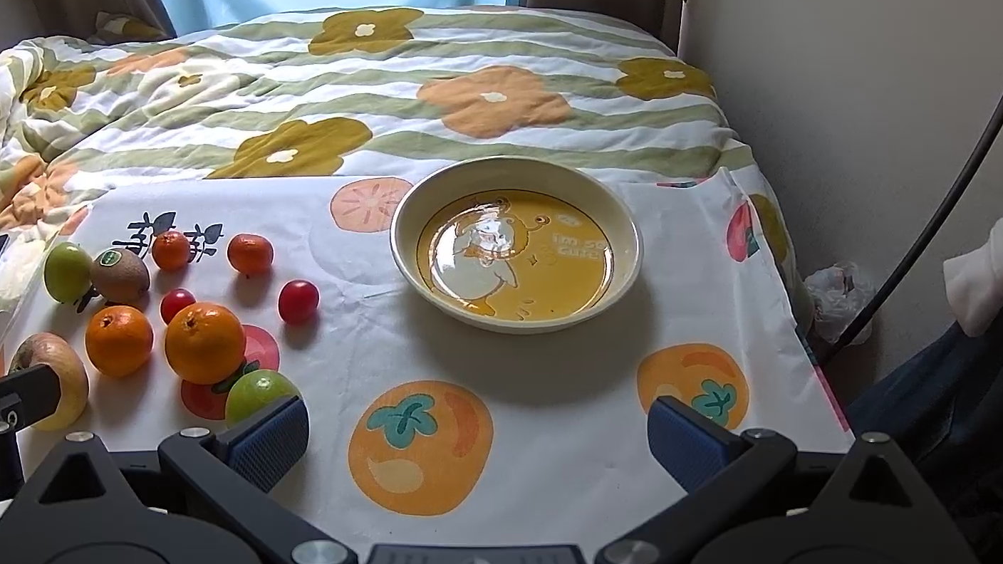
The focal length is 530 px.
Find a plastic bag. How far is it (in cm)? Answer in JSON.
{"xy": [840, 288], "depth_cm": 77.9}
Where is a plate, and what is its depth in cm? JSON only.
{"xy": [523, 246], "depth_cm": 44.3}
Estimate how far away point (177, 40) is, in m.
1.236
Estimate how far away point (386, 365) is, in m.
0.369
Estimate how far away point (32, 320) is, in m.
0.373
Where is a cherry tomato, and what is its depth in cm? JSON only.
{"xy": [298, 301], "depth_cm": 38.1}
